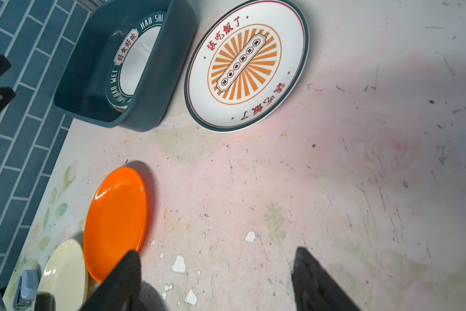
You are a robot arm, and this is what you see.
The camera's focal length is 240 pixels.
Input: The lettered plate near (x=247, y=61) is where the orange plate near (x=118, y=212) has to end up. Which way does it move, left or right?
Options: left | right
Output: right
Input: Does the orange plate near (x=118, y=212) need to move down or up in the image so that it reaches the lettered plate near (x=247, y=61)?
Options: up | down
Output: up
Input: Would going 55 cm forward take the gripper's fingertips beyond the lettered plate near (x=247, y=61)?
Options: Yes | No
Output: Yes
